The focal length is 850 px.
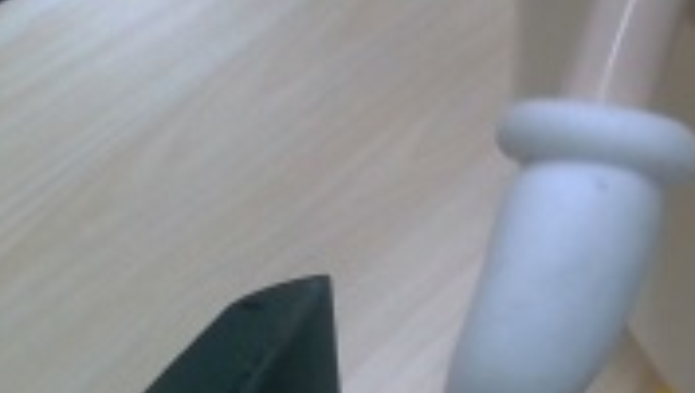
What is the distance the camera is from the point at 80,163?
1.200 feet

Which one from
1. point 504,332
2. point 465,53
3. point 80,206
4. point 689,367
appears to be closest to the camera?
point 504,332

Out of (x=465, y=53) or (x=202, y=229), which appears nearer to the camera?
(x=202, y=229)

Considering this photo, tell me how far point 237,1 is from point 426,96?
0.319 feet

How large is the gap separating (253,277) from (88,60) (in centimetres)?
12.7

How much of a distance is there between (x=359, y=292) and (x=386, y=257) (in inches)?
0.71

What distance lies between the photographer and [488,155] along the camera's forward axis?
0.354 metres

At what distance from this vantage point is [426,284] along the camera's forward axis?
0.326 m

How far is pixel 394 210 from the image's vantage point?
34.4 cm

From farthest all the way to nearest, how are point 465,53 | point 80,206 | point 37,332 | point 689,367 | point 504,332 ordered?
1. point 465,53
2. point 80,206
3. point 37,332
4. point 689,367
5. point 504,332

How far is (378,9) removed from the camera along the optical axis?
1.309 ft

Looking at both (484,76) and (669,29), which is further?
(484,76)

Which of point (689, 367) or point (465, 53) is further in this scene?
point (465, 53)

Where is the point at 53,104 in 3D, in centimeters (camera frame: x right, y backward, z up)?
(-11.6, -38.2, 3.6)

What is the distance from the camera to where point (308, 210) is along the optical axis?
347mm

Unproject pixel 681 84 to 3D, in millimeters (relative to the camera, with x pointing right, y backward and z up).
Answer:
(60, -149, 21)

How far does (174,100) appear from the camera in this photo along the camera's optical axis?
379 millimetres

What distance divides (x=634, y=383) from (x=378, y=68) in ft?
0.572

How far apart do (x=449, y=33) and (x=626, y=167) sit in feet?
0.957

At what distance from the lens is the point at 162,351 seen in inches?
12.62

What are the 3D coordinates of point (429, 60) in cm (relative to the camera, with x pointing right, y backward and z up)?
(3.7, -38.2, 5.9)

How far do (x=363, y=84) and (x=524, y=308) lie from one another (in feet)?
0.916

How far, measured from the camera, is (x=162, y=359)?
0.319 metres
